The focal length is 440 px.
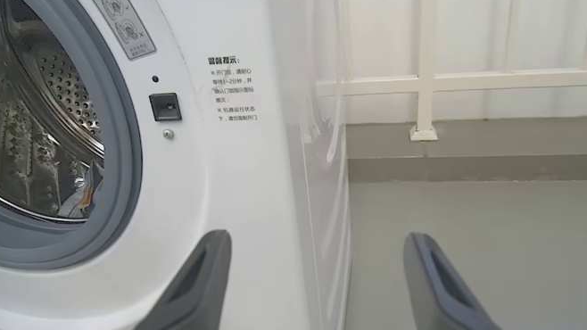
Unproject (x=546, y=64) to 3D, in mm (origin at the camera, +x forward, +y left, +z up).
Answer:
(995, -588, 233)

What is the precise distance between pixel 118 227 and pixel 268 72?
0.216 metres

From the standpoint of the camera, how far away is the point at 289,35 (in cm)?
31.7

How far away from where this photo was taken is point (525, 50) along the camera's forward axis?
99.0cm

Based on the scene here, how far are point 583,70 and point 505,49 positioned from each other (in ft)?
0.584

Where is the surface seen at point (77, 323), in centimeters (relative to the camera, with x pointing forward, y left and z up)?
(45.0, 22.3, -16.4)

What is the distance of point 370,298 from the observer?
71.6cm

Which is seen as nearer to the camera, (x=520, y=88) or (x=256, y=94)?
(x=256, y=94)

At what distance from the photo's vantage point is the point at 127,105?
338mm

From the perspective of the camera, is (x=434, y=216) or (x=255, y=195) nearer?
(x=255, y=195)

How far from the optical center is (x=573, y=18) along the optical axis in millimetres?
943

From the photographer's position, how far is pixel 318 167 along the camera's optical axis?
42.9cm

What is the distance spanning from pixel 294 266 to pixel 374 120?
83.7 centimetres

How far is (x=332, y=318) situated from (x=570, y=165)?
28.77 inches

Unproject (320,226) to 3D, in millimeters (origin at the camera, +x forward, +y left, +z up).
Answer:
(427, -27, -61)

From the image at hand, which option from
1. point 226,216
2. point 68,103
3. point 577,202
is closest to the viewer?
point 226,216

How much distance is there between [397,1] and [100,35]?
2.573 ft

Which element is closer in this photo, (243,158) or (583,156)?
(243,158)

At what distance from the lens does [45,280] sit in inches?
17.41

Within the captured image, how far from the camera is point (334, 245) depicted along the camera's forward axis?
21.08 inches

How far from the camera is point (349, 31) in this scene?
39.14 inches

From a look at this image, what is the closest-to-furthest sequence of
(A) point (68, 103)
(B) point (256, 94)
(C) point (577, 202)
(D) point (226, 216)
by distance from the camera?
(B) point (256, 94) < (D) point (226, 216) < (A) point (68, 103) < (C) point (577, 202)
